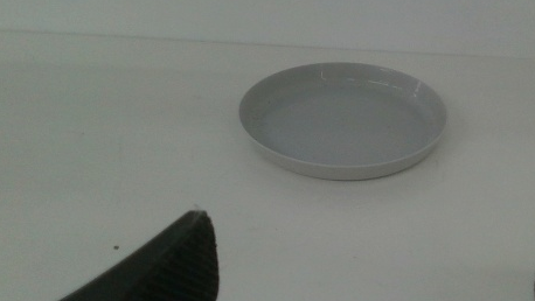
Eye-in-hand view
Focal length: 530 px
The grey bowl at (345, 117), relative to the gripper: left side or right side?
My answer: left.

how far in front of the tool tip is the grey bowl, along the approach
I'd say 35.3 cm.

